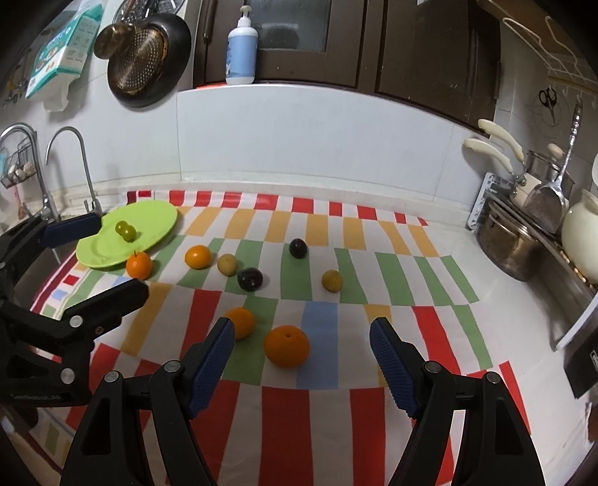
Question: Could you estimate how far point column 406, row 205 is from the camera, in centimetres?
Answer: Close to 47.1 centimetres.

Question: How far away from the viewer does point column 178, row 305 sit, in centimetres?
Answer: Somewhere near 24.1 centimetres.

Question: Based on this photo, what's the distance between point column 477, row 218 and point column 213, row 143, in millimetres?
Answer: Looks like 640 millimetres.

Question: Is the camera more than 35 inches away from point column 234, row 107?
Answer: No

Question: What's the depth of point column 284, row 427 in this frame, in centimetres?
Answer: Point column 284, row 427 sits about 15.3 centimetres away.

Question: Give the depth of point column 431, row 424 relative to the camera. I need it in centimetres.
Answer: The depth is 4.6 centimetres.

